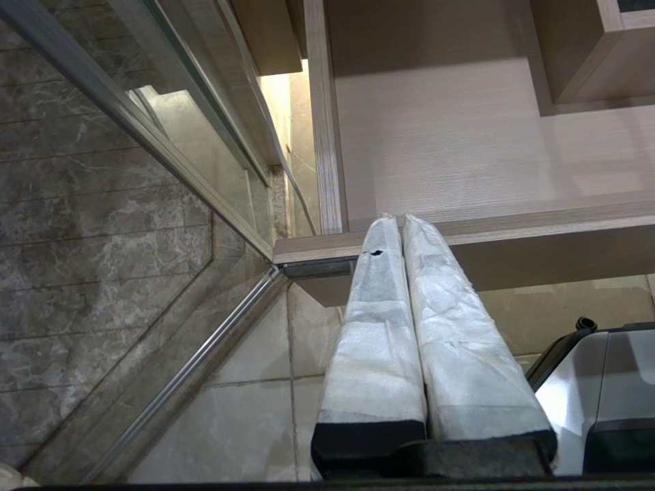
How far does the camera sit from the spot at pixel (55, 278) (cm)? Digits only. 59.9
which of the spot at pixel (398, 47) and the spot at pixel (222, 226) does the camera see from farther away spot at pixel (222, 226)
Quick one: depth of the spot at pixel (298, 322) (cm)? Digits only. 59.0
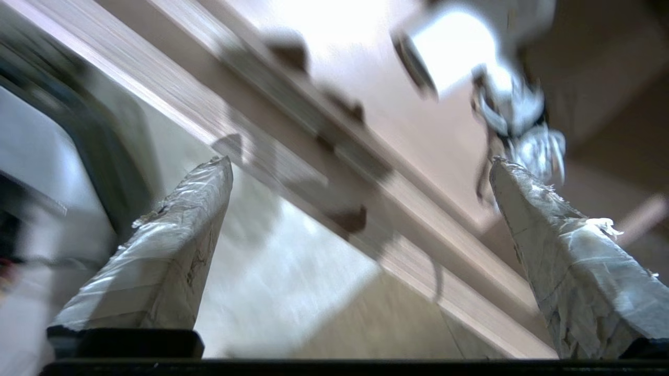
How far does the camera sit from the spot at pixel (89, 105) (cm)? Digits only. 41.9
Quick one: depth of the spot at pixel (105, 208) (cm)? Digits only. 41.1
